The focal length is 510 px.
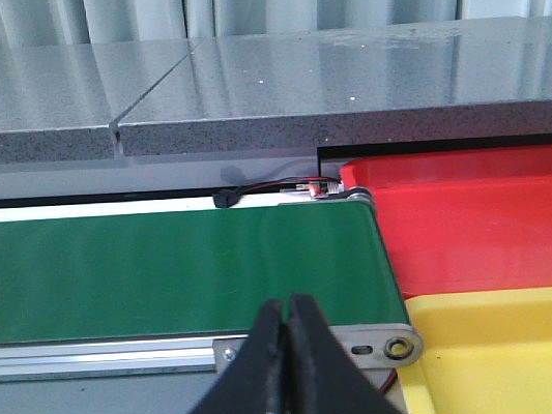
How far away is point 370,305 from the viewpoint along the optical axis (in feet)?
0.940

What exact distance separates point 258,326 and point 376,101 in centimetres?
48.2

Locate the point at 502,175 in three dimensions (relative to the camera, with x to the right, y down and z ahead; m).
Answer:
(0.249, -0.035, 0.552)

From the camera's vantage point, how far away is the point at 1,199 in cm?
60.9

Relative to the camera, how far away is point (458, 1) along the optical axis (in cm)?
104.2

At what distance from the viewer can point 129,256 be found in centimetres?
35.7

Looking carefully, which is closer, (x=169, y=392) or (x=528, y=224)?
(x=169, y=392)

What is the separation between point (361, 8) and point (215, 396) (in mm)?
1101

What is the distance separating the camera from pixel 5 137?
0.556 metres

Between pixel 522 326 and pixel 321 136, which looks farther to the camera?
pixel 321 136

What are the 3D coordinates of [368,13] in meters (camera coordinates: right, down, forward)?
(0.195, -0.407, 1.064)

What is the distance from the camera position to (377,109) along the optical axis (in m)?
0.523

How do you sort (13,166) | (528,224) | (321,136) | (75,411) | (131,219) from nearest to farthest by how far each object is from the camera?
(75,411)
(131,219)
(528,224)
(321,136)
(13,166)

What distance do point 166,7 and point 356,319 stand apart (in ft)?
3.151

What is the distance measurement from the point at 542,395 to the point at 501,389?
0.074ft

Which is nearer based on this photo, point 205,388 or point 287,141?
point 205,388

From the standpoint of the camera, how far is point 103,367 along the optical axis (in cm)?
28.9

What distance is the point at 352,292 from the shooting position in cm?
29.9

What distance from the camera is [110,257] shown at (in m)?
0.358

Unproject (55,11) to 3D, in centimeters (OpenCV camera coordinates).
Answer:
(-46.9, -41.5, 109.5)

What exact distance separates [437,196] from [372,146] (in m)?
0.088

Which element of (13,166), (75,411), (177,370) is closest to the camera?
(177,370)

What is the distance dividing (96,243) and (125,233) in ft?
0.071
